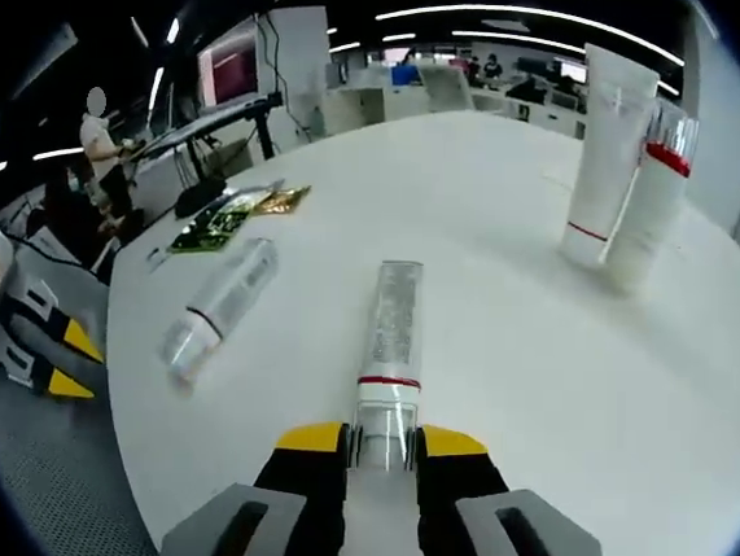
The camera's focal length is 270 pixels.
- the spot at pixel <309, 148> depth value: 0.510 meters
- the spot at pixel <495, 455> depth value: 0.100 meters
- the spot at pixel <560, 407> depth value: 0.111 meters
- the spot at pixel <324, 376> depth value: 0.145 meters
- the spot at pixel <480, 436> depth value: 0.109 meters
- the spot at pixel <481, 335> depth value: 0.154 meters
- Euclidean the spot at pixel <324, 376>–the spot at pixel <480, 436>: 0.089 meters
